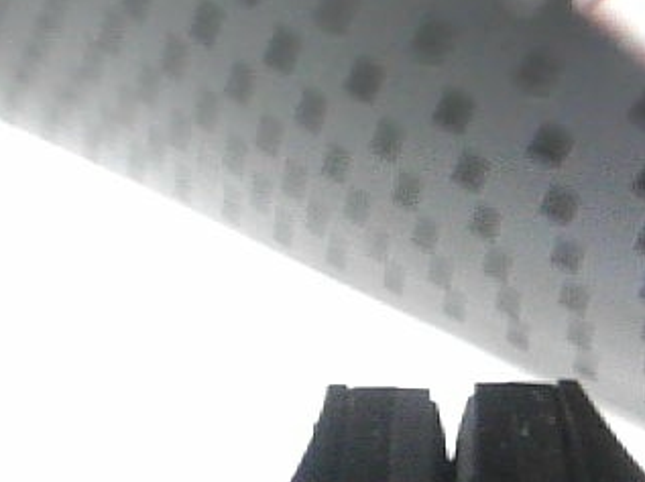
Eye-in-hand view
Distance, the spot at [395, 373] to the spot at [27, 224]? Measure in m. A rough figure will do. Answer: 0.12 meters
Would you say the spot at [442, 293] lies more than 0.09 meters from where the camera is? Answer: yes
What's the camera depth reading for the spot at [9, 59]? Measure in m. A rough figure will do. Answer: 0.27 meters
